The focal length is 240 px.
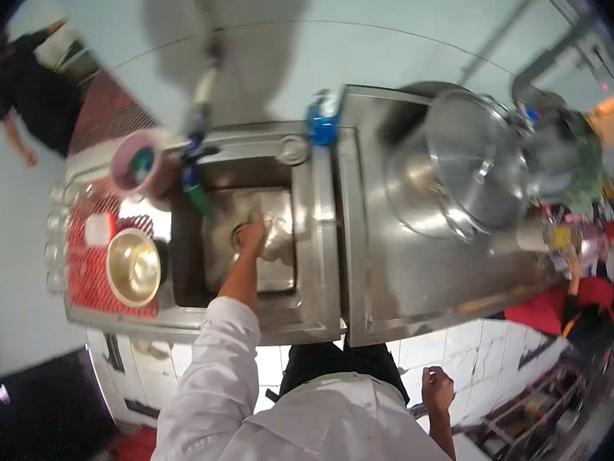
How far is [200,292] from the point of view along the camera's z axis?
2.571 ft

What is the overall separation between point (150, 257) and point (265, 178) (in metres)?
0.765

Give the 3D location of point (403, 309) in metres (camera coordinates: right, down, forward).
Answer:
(0.260, 0.211, 0.574)

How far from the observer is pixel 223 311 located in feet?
1.289

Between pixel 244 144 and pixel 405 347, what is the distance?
154.1 cm

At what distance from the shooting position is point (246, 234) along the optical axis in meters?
0.614

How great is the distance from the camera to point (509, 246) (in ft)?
1.899

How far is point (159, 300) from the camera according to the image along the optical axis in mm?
539

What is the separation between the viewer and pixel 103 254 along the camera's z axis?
53.9 centimetres

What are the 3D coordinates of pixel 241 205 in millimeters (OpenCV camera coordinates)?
(-298, -111, 1045)

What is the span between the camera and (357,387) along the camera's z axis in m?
0.344

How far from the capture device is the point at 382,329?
0.554m

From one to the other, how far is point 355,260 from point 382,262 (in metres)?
0.074

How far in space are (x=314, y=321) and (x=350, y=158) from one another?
42.0 cm

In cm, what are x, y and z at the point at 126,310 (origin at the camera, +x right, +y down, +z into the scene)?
(-54.2, 24.1, 52.9)

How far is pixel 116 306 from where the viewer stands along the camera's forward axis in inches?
20.71
